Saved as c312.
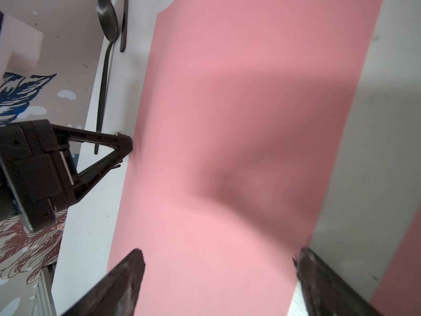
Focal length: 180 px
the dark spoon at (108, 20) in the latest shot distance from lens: 24.7 cm
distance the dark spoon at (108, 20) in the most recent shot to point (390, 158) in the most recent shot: 32.9 cm
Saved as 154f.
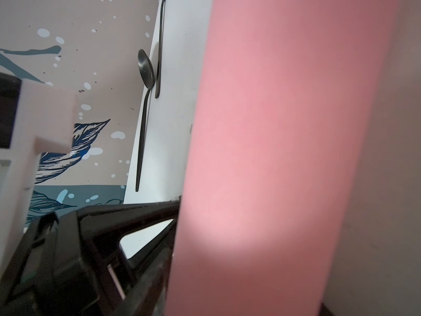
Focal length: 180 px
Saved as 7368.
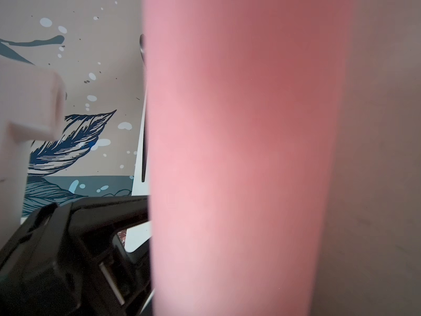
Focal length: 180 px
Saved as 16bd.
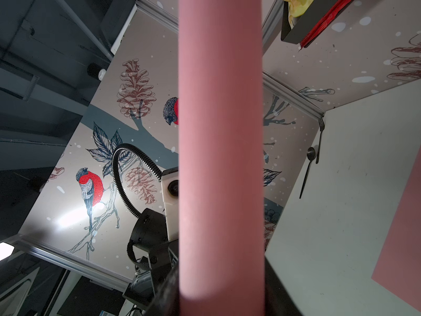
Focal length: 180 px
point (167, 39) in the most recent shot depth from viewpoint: 79.1 cm
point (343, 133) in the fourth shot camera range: 61.7 cm
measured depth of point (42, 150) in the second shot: 8.9 cm
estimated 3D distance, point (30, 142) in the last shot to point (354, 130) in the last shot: 330.6 cm
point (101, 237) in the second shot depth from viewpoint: 10.0 cm
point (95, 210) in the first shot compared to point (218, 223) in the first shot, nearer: Point (218, 223) in the first shot
